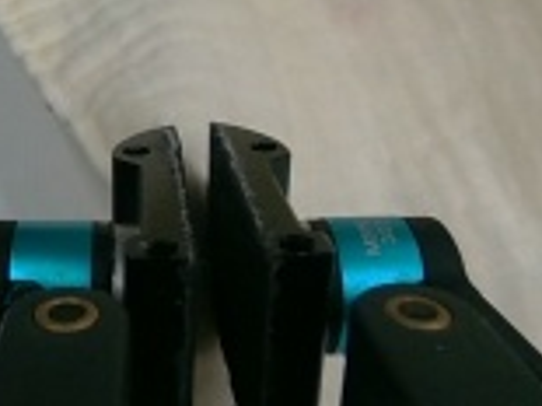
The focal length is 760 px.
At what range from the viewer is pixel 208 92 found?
16.7cm

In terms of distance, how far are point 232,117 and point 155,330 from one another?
92 mm

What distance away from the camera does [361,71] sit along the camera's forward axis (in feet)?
0.603

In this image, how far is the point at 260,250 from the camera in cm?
8.5

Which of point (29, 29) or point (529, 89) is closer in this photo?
point (29, 29)

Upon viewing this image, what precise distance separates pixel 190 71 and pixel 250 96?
0.047 ft

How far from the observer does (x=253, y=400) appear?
87 millimetres

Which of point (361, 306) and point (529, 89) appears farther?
point (529, 89)

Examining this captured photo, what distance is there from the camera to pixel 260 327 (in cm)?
8.5

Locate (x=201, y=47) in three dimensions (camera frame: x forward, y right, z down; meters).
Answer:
(0.172, -0.016, -0.035)

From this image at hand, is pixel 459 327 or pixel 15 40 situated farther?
pixel 15 40

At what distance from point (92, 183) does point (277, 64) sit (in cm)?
5.1

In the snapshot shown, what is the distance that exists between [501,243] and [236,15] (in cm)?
7.6

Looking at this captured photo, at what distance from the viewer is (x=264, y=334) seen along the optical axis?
0.273ft

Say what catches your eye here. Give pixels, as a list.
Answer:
- blue metal band (379, 253)

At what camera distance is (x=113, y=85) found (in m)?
0.166

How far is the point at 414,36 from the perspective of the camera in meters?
0.191

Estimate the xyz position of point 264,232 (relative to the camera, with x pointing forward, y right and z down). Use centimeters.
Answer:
(8.5, -0.1, 0.3)
